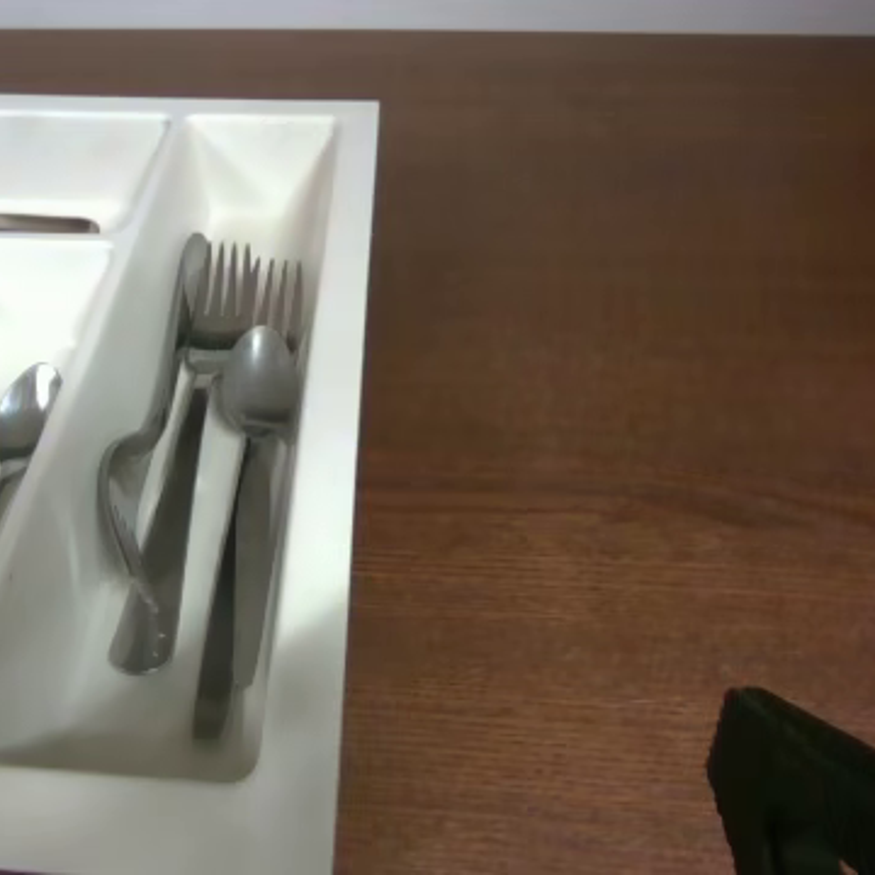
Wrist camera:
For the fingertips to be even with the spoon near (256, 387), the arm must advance 20.1 cm.
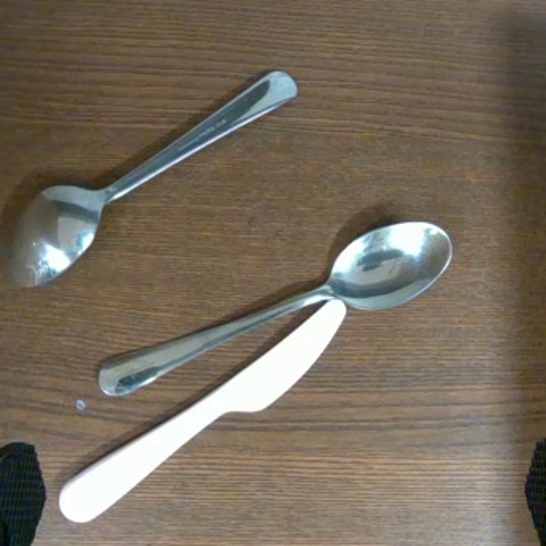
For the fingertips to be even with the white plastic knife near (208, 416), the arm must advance 14.0 cm.
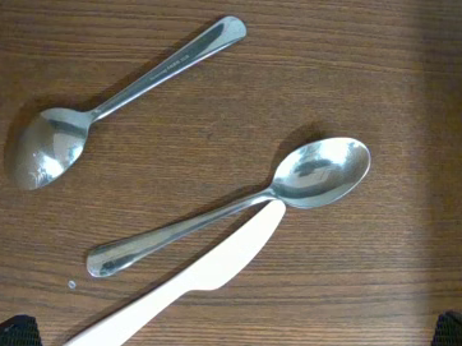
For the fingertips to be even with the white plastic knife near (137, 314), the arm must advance 13.2 cm.
